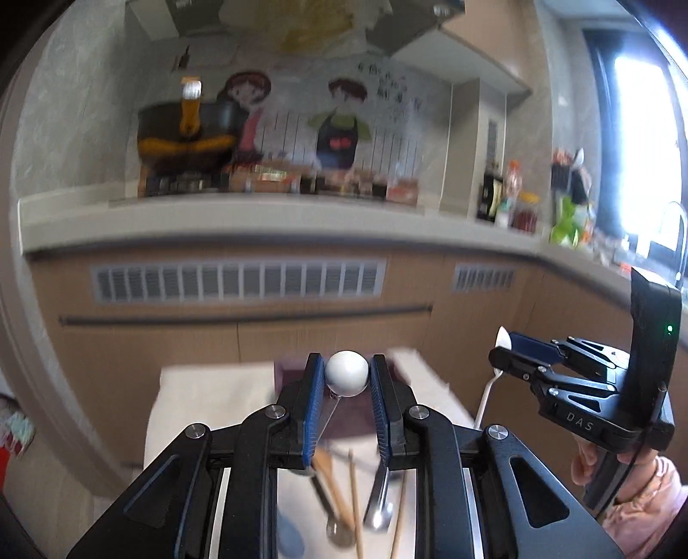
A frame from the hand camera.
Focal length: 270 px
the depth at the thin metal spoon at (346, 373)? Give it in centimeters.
10.9 cm
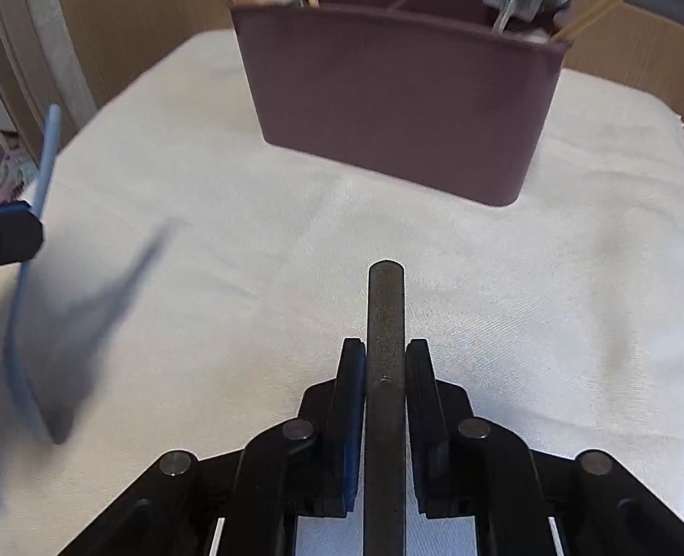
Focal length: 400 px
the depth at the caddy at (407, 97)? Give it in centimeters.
18.3 cm
